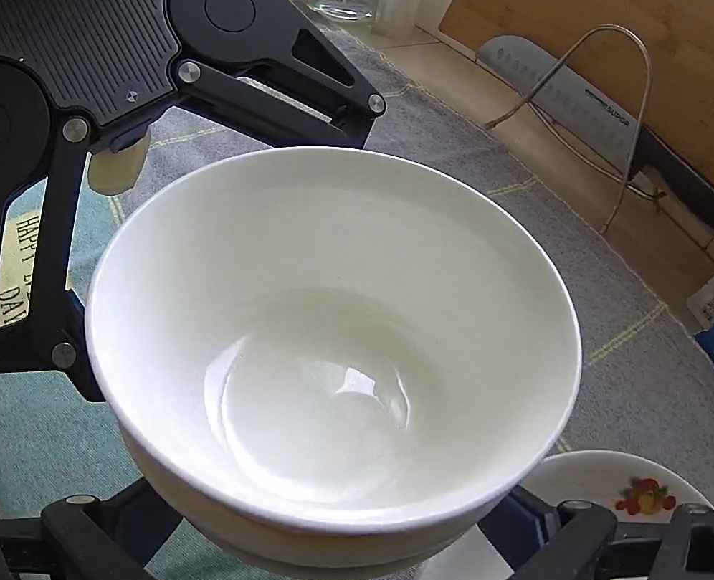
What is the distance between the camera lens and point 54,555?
76mm

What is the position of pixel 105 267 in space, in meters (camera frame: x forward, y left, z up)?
(0.104, 0.052, 0.006)

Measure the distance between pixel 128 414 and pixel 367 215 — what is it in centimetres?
9.1

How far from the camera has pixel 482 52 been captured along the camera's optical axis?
0.46m

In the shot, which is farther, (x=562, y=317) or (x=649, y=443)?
(x=649, y=443)

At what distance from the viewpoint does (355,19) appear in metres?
0.60

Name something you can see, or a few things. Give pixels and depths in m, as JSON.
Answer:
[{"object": "fruit-patterned plate", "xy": [622, 488], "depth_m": 0.216}]

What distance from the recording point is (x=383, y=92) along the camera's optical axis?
1.580ft

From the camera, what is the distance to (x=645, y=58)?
328mm

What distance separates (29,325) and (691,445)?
1.140ft

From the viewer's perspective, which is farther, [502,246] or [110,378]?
[502,246]

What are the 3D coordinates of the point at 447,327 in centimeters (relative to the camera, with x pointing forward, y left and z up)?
(14.4, -2.5, -1.0)

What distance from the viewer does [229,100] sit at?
0.15 m

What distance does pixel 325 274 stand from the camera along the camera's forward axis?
155mm

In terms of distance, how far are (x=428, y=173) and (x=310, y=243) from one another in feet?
0.13

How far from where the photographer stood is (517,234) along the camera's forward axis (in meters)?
0.13

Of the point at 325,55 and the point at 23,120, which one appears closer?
the point at 23,120

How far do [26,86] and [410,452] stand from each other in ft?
0.48
